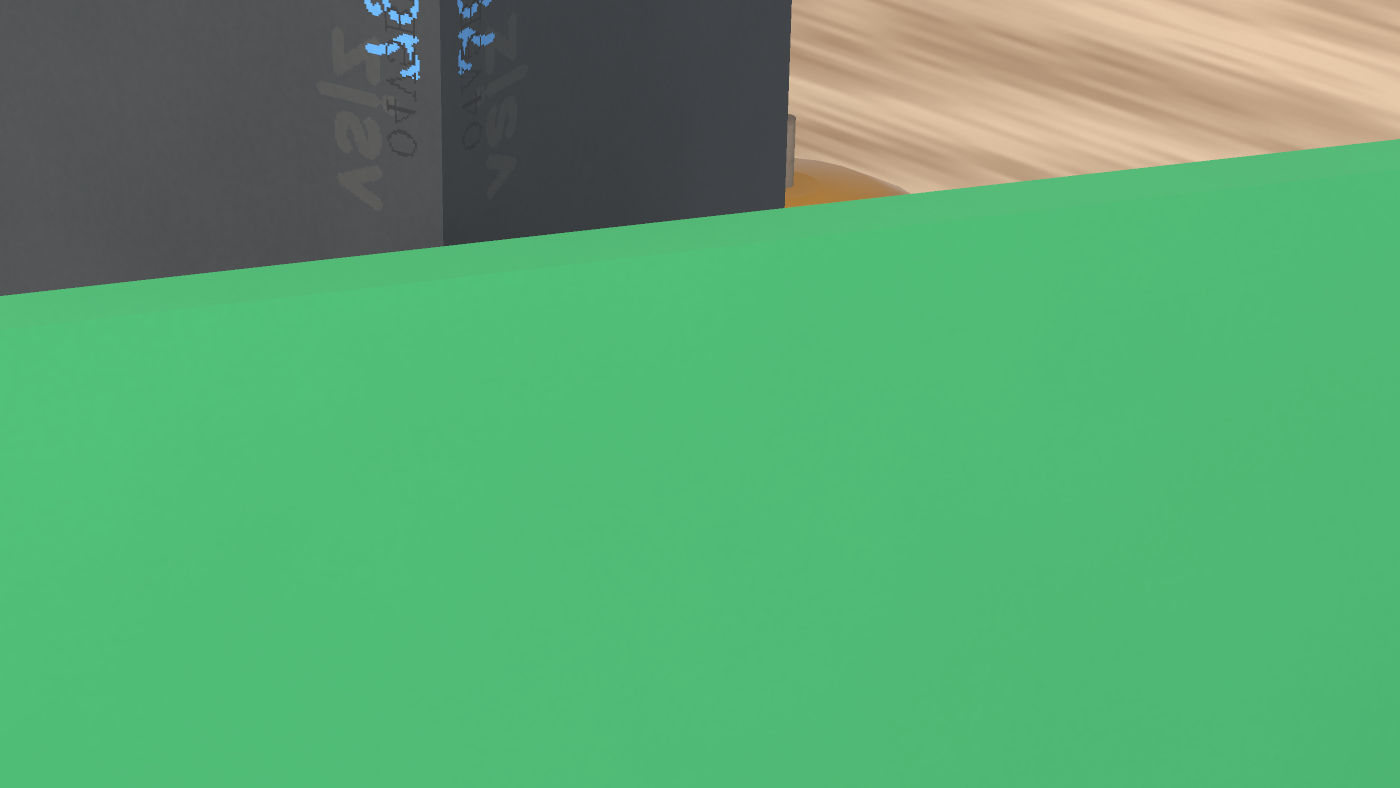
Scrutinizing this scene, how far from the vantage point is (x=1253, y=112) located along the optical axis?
83.9 cm

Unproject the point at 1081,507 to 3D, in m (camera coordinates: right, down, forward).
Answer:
(0.039, 0.012, 0.346)

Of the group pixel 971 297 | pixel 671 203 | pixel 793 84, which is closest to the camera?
pixel 971 297

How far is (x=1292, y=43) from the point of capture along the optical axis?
0.825 m

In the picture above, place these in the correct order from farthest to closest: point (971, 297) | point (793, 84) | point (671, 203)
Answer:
point (793, 84)
point (671, 203)
point (971, 297)

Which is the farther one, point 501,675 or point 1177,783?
point 1177,783

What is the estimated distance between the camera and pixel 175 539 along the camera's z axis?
0.316 metres

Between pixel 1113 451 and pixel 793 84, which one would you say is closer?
pixel 1113 451

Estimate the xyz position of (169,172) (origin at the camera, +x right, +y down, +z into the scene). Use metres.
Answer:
(-0.053, -0.022, 0.341)

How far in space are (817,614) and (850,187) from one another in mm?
146

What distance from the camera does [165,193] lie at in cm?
34.3

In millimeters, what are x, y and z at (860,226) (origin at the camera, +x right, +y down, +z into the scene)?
(15, -16, 325)

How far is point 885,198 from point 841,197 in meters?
0.144

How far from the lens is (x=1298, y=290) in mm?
343

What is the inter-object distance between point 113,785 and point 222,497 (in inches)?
1.26

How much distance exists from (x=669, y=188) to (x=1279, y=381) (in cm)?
6.8

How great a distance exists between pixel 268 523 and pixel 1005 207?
0.253 feet

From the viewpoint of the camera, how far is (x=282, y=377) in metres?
0.312

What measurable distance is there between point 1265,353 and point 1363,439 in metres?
0.017

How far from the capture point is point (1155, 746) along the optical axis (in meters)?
0.363

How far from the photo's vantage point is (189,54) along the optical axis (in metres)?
0.334

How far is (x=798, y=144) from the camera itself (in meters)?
0.950
